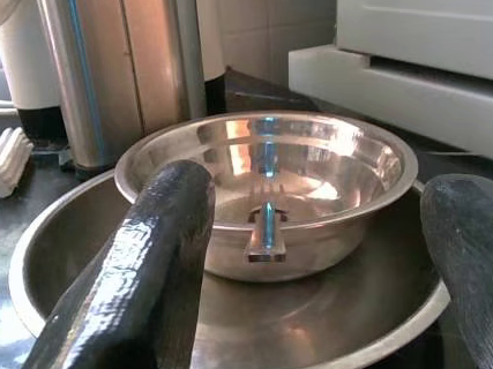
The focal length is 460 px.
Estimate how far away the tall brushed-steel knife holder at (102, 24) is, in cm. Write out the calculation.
Physical size: about 10.7 cm
Edge pixels: (46, 37), (194, 3)
Size in pixels = sqrt((194 - 46)^2 + (37 - 3)^2) = 152 px
Distance from the camera = focal length * physical size / size in pixels = 460 * 10.7 / 152 = 32.4 cm
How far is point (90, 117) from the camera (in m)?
0.34
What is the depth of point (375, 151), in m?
0.24
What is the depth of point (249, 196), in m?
0.27
